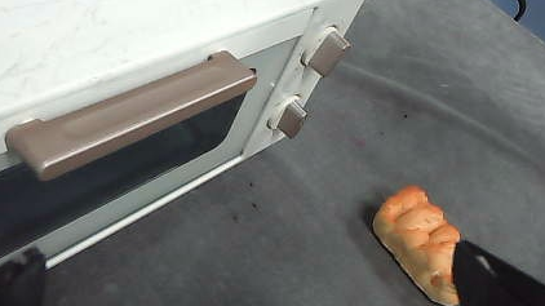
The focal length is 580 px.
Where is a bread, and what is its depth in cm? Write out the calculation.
Position in the image: (412, 229)
Endpoints: (401, 268), (454, 226)
Size in pixels = √((454 - 401)² + (268 - 226)²) = 68 px
Actual size ≈ 5.9 cm
Depth = focal length · actual size / size in pixels = 580 · 5.9 / 68 = 50.3 cm
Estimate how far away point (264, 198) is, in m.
0.529
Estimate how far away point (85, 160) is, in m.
0.265
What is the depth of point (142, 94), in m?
0.294
